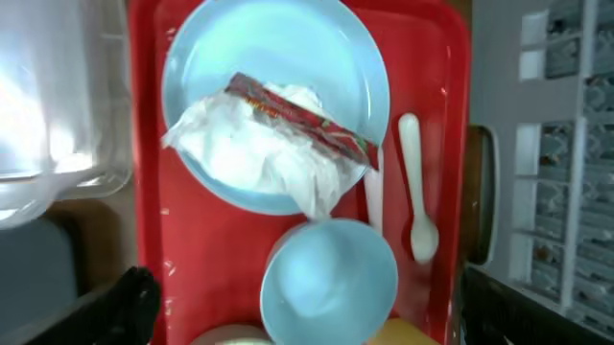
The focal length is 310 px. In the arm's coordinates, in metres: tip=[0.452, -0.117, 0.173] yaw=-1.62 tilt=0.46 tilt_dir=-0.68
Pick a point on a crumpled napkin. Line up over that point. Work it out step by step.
Crumpled napkin: at (244, 157)
Going straight down, the gripper lands at: (248, 195)
Error right in the image ≈ -0.006 m
Error up in the image ≈ 0.032 m
Image right, in the arm's axes = (cos(yaw), sin(yaw)) = (cos(-1.62), sin(-1.62)) = (-0.049, -0.999)
Image up, in the arm's axes = (-sin(yaw), cos(yaw)) = (0.999, -0.049)
Move = error right * image right + error up * image up = -0.006 * (-0.049, -0.999) + 0.032 * (0.999, -0.049) = (0.032, 0.004) m
Target = tip + move = (0.452, -0.117) + (0.032, 0.004) = (0.484, -0.113) m
Length of the move = sqrt(0.032^2 + 0.004^2) = 0.032 m
Already lined up (within 0.02 m)? 0.032 >= 0.02, so no
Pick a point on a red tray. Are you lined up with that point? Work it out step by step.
Red tray: at (144, 192)
Going straight down, the gripper lands at: (248, 195)
Error right in the image ≈ -0.079 m
Error up in the image ≈ 0.004 m
Image right, in the arm's axes = (cos(yaw), sin(yaw)) = (cos(-1.62), sin(-1.62)) = (-0.049, -0.999)
Image up, in the arm's axes = (-sin(yaw), cos(yaw)) = (0.999, -0.049)
Move = error right * image right + error up * image up = -0.079 * (-0.049, -0.999) + 0.004 * (0.999, -0.049) = (0.008, 0.079) m
Target = tip + move = (0.452, -0.117) + (0.008, 0.079) = (0.460, -0.038) m
Length of the move = sqrt(0.008^2 + 0.079^2) = 0.079 m
Lined up (within 0.02 m)? 0.079 >= 0.02, so no
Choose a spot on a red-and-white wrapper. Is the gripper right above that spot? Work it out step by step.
Red-and-white wrapper: at (302, 121)
Going straight down, the gripper lands at: (248, 195)
Error right in the image ≈ 0.037 m
Error up in the image ≈ 0.060 m
Image right, in the arm's axes = (cos(yaw), sin(yaw)) = (cos(-1.62), sin(-1.62)) = (-0.049, -0.999)
Image up, in the arm's axes = (-sin(yaw), cos(yaw)) = (0.999, -0.049)
Move = error right * image right + error up * image up = 0.037 * (-0.049, -0.999) + 0.060 * (0.999, -0.049) = (0.058, -0.040) m
Target = tip + move = (0.452, -0.117) + (0.058, -0.040) = (0.510, -0.157) m
Length of the move = sqrt(0.058^2 + (-0.040)^2) = 0.070 m
Lined up (within 0.02 m)? 0.070 >= 0.02, so no
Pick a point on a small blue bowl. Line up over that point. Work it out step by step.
Small blue bowl: at (330, 278)
Going straight down, the gripper lands at: (248, 195)
Error right in the image ≈ 0.078 m
Error up in the image ≈ -0.084 m
Image right, in the arm's axes = (cos(yaw), sin(yaw)) = (cos(-1.62), sin(-1.62)) = (-0.049, -0.999)
Image up, in the arm's axes = (-sin(yaw), cos(yaw)) = (0.999, -0.049)
Move = error right * image right + error up * image up = 0.078 * (-0.049, -0.999) + (-0.084) * (0.999, -0.049) = (-0.088, -0.074) m
Target = tip + move = (0.452, -0.117) + (-0.088, -0.074) = (0.364, -0.191) m
Length of the move = sqrt((-0.088)^2 + (-0.074)^2) = 0.115 m
Already lined up (within 0.02 m)? 0.115 >= 0.02, so no
